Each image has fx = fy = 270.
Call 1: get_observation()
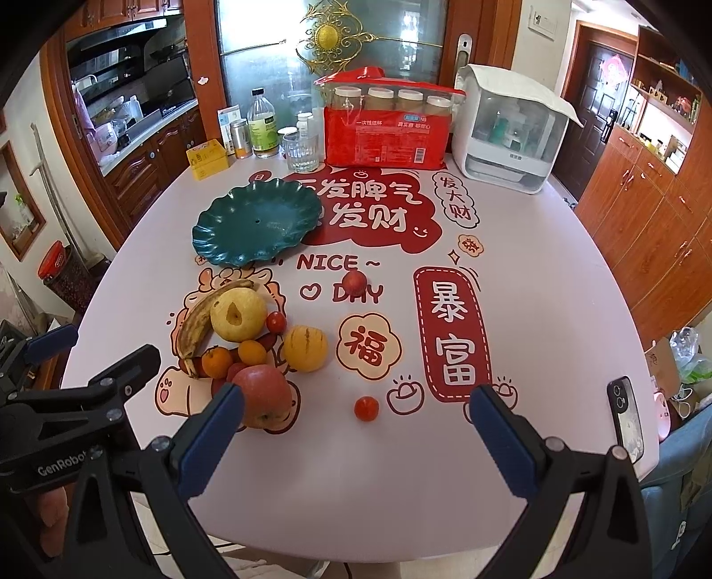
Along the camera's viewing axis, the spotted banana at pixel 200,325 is 0.315 m out.
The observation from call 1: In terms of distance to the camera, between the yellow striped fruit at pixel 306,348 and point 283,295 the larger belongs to point 283,295.
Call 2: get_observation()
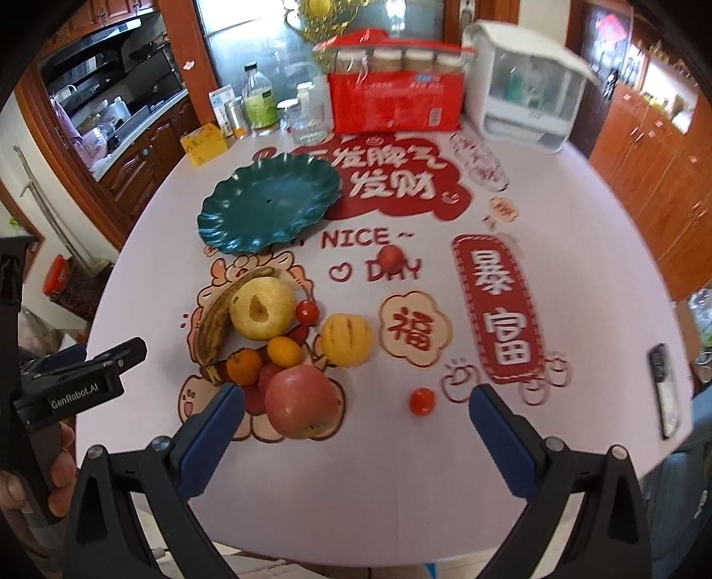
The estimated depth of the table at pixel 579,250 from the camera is 0.339 m.
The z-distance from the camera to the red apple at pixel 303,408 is 0.209 m.
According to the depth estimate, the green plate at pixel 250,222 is 0.386 m from the camera.
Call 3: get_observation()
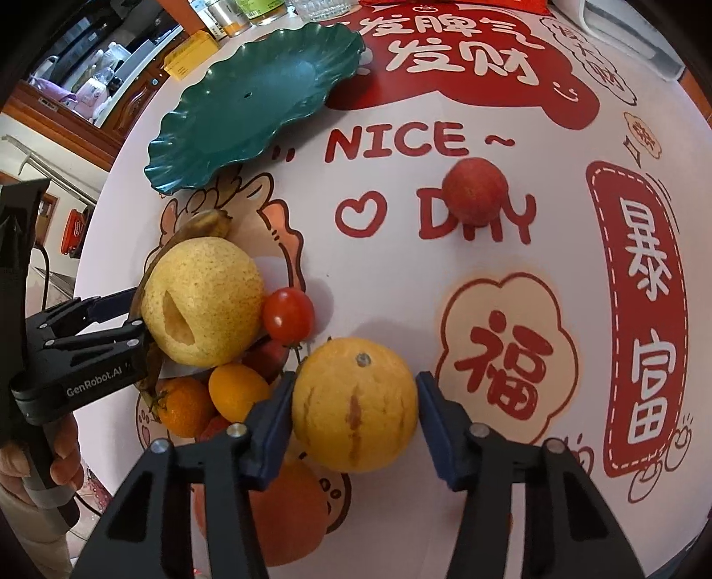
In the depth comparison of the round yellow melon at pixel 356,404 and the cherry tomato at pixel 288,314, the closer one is the round yellow melon.
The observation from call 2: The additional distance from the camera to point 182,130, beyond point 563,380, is 1.057 m.
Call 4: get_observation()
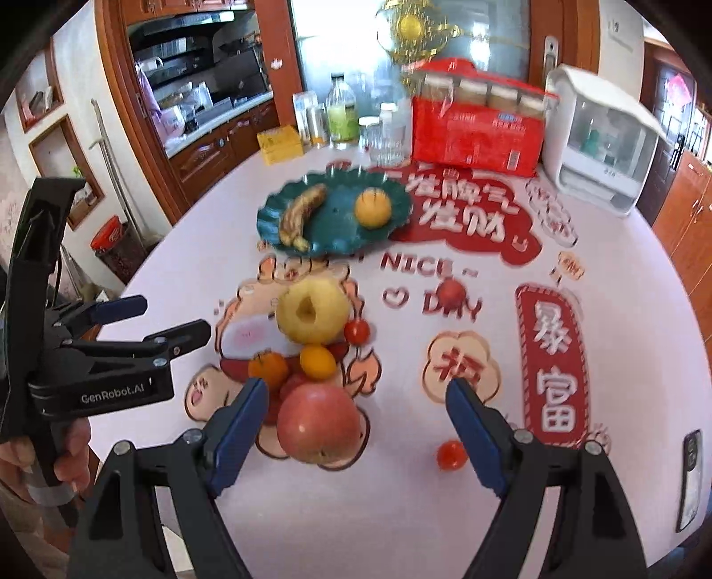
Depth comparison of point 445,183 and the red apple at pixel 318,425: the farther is point 445,183.
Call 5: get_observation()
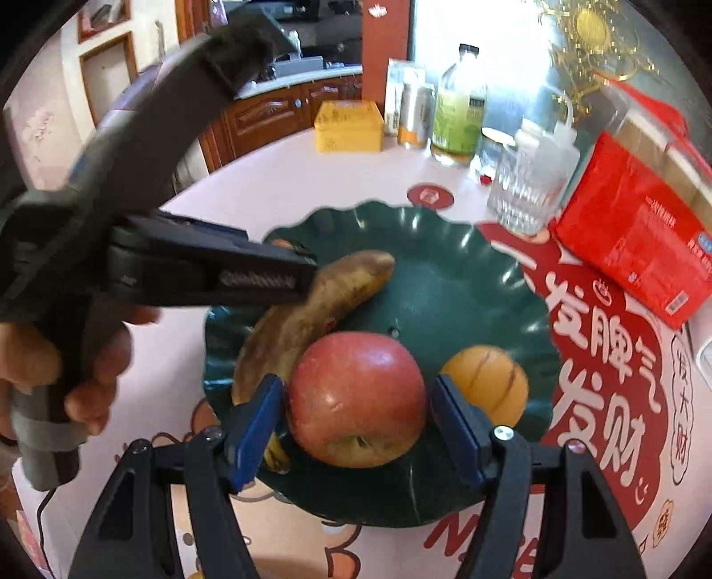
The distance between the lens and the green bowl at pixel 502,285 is 0.194 m.
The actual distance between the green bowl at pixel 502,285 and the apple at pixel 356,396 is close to 0.161 m.
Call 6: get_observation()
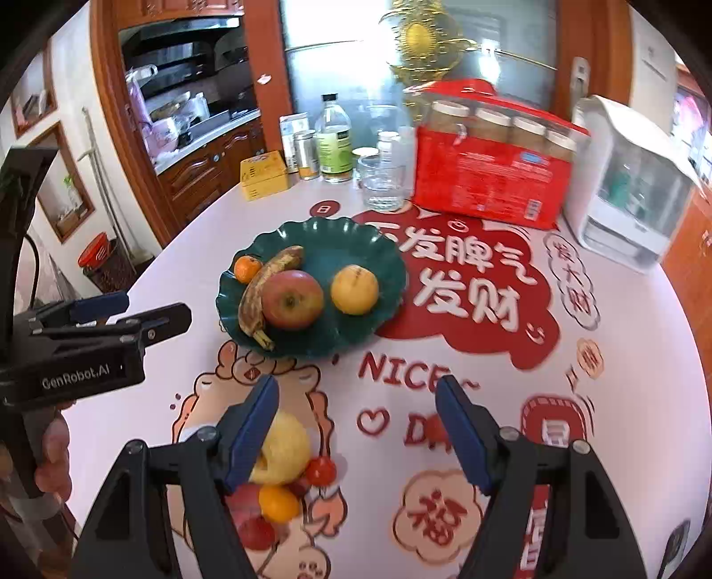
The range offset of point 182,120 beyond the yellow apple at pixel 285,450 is 0.818 m.
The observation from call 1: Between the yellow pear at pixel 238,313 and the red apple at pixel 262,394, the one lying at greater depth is the yellow pear.
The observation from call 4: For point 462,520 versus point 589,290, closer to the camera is point 462,520.
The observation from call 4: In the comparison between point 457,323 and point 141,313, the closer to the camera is point 141,313.
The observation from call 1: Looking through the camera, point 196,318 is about 0.314 m away.
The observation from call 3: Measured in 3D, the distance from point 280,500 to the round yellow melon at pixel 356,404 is 0.057 m.
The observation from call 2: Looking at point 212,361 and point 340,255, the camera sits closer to point 212,361.
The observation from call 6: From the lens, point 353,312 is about 0.291 m away.
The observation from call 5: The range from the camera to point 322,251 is 0.220 m.
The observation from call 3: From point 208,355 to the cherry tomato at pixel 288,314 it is 0.045 m.
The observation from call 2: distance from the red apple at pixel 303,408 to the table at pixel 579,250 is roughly 0.473 m
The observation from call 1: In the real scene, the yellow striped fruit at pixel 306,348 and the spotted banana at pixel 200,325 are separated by 0.157 m, point to point.
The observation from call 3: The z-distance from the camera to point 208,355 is 0.115 m.
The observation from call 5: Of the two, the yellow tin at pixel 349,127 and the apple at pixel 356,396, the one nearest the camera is the apple.
